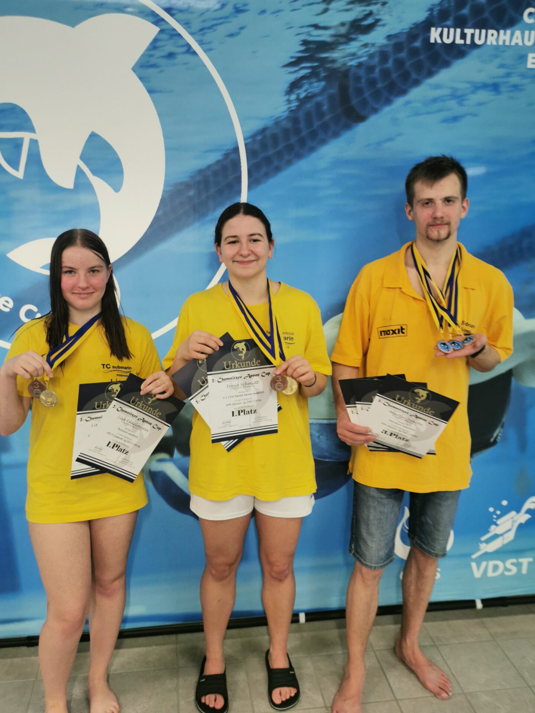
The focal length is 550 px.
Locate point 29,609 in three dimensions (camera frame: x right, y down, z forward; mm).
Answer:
(-1115, 1188, 2557)

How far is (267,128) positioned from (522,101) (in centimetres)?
115

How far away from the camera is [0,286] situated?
231 centimetres

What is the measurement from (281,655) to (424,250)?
5.70 ft

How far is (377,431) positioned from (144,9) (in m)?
1.92

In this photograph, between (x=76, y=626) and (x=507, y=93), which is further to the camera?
(x=507, y=93)

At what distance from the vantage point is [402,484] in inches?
81.9

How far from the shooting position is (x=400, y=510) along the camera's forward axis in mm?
2400

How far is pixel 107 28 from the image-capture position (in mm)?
2195

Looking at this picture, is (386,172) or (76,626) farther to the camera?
(386,172)

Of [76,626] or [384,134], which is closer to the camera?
[76,626]

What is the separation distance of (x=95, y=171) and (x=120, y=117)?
244mm

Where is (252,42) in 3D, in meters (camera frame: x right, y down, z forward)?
(-0.06, -1.30, 2.26)

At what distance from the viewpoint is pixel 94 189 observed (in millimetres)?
2287

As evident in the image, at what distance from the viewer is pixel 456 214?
6.57ft

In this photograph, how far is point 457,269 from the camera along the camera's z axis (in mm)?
2109

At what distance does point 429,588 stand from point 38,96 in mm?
2605

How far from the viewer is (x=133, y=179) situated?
90.6 inches

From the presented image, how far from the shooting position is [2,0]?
7.06ft

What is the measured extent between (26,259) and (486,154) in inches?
81.6

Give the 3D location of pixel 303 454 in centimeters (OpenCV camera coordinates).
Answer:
(13, 36, 200)
